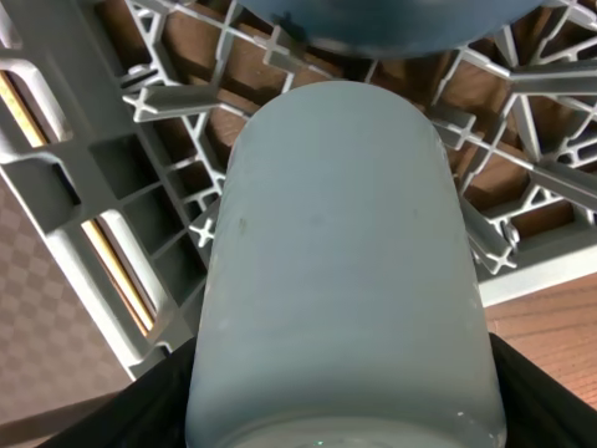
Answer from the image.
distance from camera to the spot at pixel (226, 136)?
24 centimetres
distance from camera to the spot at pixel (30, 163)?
17 centimetres
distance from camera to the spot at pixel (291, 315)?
7 centimetres
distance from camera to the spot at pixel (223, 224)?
9 centimetres
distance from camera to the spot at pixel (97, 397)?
32 centimetres
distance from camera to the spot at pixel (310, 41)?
15 centimetres
